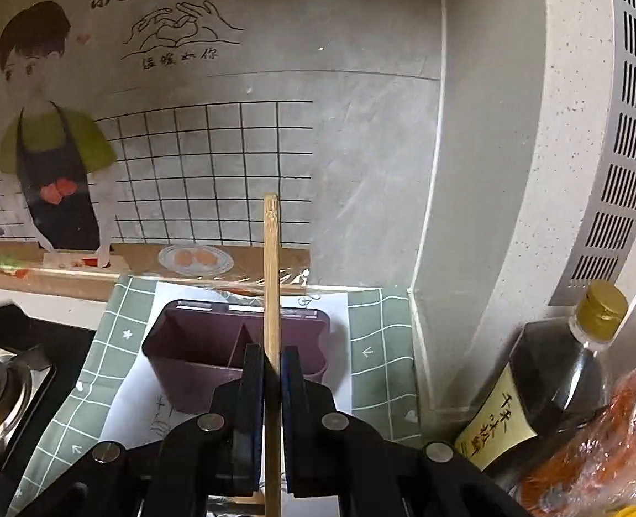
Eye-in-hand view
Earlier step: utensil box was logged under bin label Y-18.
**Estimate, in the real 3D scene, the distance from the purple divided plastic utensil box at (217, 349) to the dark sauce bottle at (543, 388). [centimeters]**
My estimate is 34.1 cm.

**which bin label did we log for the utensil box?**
The utensil box was logged under bin label Y-18.

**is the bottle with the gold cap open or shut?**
Shut, cap on

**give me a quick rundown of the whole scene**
A black two-jaw gripper is holding a thin wooden stick in a kitchen corner, with a purple divided box on a green mat behind it. Part of a stove is on the left, and a dark bottle with a gold cap and something in clear plastic wrap are on the right. The grey wall behind has a cartoon figure in an apron and a black grid design.

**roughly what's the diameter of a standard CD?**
A standard CD is about 12 cm across.

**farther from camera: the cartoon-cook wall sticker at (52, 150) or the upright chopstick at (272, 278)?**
My answer is the cartoon-cook wall sticker.

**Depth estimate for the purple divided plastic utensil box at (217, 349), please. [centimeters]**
The depth is 38.3 cm.

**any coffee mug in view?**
No

